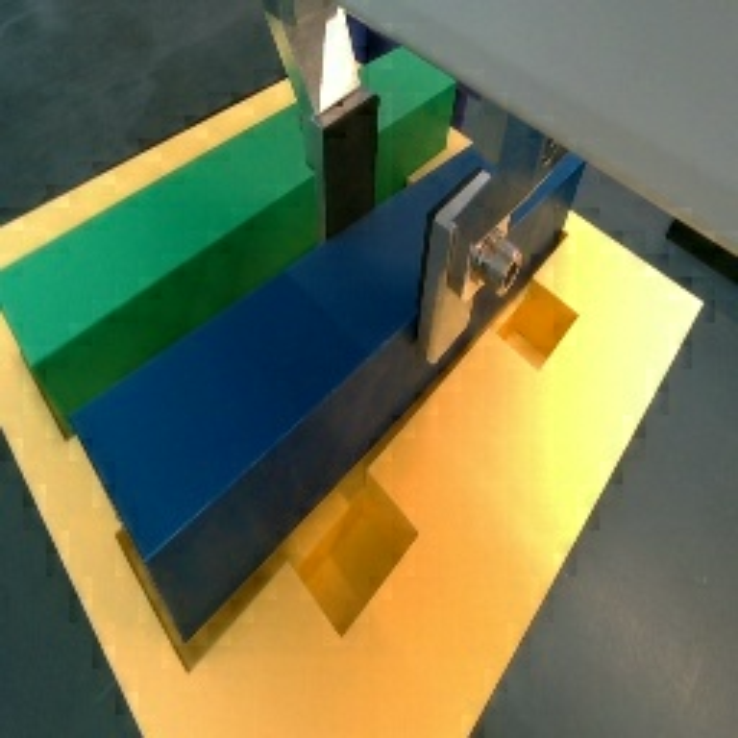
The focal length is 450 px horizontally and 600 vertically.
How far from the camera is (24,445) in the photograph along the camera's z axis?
144 mm

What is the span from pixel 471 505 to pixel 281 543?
59 mm

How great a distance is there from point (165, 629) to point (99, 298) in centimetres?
7.8

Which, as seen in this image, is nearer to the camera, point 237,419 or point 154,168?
point 237,419

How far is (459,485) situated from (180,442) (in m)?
0.09

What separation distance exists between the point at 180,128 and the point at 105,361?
21.8 cm

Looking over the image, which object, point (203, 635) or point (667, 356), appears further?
point (667, 356)

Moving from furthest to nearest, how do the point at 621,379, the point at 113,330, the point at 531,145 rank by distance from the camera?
the point at 621,379, the point at 113,330, the point at 531,145

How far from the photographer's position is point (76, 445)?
0.477ft

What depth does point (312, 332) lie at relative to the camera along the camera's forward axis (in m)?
0.12

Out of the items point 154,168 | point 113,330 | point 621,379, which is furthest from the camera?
point 154,168

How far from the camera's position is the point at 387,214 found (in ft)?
0.51

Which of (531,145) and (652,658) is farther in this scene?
(652,658)

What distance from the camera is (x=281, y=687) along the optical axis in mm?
115

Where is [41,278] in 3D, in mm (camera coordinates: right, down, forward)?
(-102, -23, 143)

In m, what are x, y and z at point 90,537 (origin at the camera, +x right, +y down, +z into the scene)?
(-0.079, 0.036, 0.131)

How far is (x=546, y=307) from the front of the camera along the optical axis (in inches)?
7.69

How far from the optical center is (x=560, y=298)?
189mm

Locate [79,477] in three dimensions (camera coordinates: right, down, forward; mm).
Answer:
(-88, 25, 140)

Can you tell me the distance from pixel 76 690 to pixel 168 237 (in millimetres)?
124

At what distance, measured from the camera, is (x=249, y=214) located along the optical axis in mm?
163

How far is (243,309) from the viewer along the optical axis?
0.12 m

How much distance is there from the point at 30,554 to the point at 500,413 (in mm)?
187
